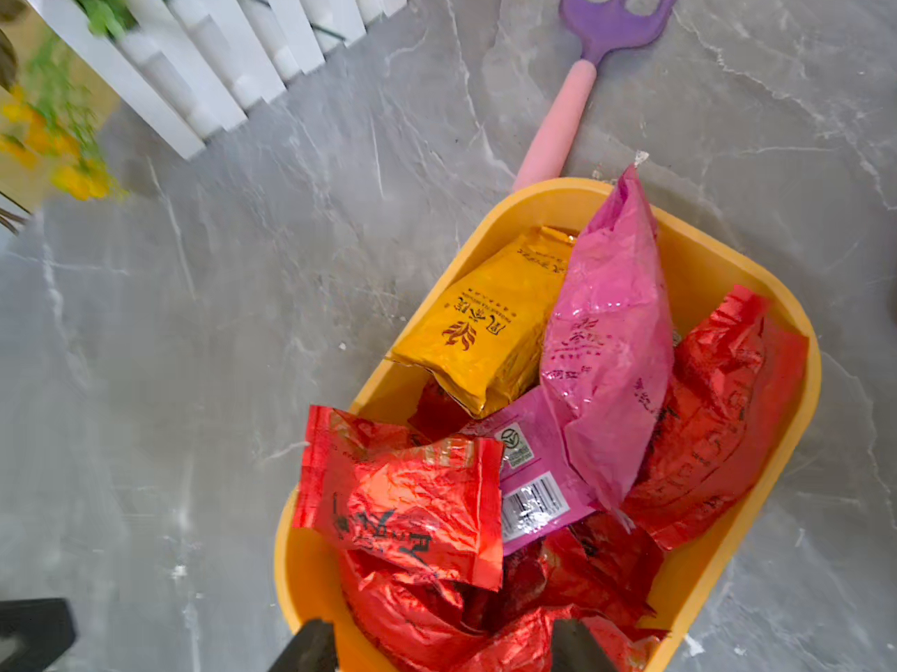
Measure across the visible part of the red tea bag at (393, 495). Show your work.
Real span ≈ 8.9 cm
Edges: (301, 477), (500, 516)
Apparent span = √((500 - 301)² + (516 - 477)²) = 203 px
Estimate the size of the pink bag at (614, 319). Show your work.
Real span ≈ 11.2 cm
Edges: (582, 476), (642, 188)
Apparent span = √((642 - 582)² + (476 - 188)²) = 294 px
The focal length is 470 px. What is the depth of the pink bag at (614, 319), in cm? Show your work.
Distance = focal length · real span / apparent span = 470 · 11.2 / 294 = 17.9 cm
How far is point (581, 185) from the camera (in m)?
0.23
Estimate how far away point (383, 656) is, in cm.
21.7
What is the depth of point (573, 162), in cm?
30.4
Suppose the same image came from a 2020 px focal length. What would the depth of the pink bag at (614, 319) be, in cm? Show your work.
Distance = focal length · real span / apparent span = 2020 · 11.2 / 294 = 77.0 cm
